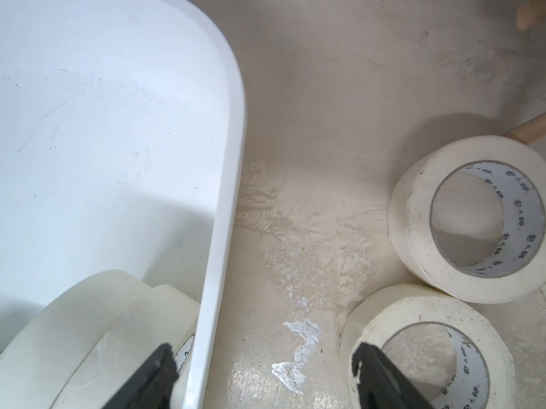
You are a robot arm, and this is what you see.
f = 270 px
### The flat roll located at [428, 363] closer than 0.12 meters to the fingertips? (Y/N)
N

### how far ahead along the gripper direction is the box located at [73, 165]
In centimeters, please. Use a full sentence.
The forward offset of the box located at [73, 165] from the gripper's fingertips along the approach axis is 18.4 centimeters.

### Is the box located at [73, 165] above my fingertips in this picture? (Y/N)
Y.

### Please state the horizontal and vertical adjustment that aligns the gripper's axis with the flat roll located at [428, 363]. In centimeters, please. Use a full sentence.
The alignment correction needed for the flat roll located at [428, 363] in the gripper frame is 13.6 centimeters right and 12.4 centimeters down.

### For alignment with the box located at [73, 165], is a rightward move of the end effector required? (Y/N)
N

